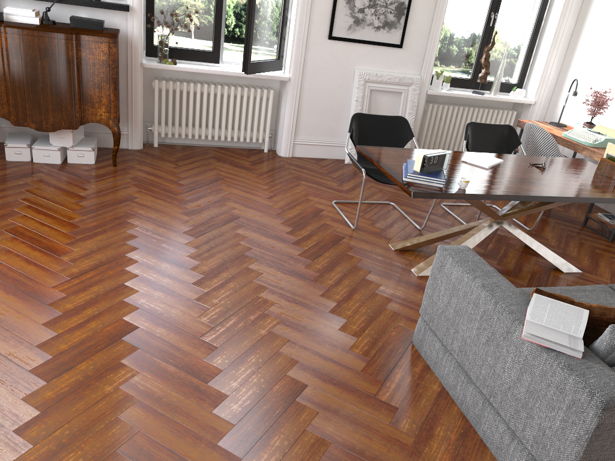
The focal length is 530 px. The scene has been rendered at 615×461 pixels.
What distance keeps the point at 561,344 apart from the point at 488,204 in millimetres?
3702

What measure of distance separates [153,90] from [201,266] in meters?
3.07

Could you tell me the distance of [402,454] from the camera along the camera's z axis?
236cm

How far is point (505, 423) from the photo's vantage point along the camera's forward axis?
7.77 ft

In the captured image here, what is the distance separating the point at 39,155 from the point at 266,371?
3504 millimetres

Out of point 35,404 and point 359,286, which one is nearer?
point 35,404

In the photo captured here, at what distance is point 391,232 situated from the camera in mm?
4632

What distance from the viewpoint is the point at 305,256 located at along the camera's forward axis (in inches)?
157

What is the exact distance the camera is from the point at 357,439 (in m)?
2.41

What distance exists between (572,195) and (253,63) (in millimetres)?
3333

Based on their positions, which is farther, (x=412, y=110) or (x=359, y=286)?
(x=412, y=110)

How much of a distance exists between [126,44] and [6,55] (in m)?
1.16

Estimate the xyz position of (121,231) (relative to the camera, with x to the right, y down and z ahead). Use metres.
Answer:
(-1.38, -0.08, 3.94)

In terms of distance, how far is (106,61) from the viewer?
15.4ft

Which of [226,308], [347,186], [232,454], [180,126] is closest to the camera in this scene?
[232,454]

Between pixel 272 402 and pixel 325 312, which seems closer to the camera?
pixel 272 402

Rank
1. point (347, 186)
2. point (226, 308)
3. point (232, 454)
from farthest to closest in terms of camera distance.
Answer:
point (347, 186) → point (226, 308) → point (232, 454)

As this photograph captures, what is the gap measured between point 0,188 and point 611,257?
5.28 metres

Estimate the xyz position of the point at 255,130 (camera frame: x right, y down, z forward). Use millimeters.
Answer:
(-598, -1284, 6127)

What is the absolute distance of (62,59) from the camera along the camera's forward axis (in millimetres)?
4555

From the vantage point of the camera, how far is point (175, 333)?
9.61 ft

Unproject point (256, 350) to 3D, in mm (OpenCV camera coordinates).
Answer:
(-275, 590, 2889)

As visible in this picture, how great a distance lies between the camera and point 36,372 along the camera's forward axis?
99.1 inches
